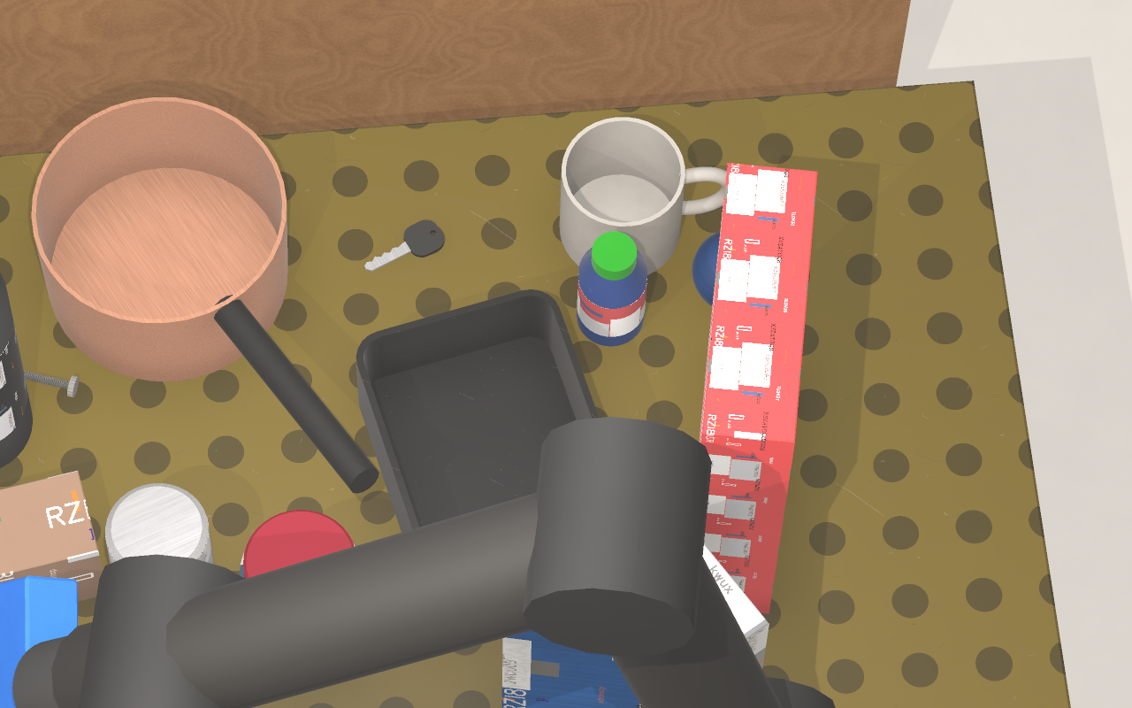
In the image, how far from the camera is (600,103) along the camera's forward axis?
3.690 metres

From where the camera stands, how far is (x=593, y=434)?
8.265 feet

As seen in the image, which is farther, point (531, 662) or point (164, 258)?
point (164, 258)

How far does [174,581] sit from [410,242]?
1.765 feet

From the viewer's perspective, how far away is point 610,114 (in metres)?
3.212

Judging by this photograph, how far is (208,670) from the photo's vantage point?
2649mm

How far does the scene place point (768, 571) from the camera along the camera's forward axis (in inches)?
117.54

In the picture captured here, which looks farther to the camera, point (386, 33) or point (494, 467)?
point (386, 33)

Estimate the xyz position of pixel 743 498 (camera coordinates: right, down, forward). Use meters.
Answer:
(0.111, 0.091, 2.886)

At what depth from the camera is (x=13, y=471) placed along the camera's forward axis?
3.085 m

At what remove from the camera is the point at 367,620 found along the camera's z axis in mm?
2588

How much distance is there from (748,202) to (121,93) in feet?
2.841

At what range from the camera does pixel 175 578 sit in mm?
2683

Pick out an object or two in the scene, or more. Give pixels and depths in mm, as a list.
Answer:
- box [755, 367]: 2824 mm
- bolt [55, 381]: 3105 mm

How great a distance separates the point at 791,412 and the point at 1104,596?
98.6 cm

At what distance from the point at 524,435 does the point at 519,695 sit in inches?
8.44

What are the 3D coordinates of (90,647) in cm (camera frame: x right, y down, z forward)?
(-27.9, 17.2, 269.9)

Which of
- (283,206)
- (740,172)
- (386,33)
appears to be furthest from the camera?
(386,33)
